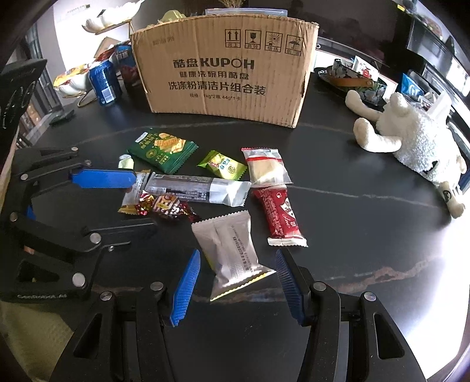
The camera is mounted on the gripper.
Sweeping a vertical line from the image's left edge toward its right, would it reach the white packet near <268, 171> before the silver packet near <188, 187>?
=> No.
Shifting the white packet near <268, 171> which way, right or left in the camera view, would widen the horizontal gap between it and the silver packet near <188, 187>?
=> Right.
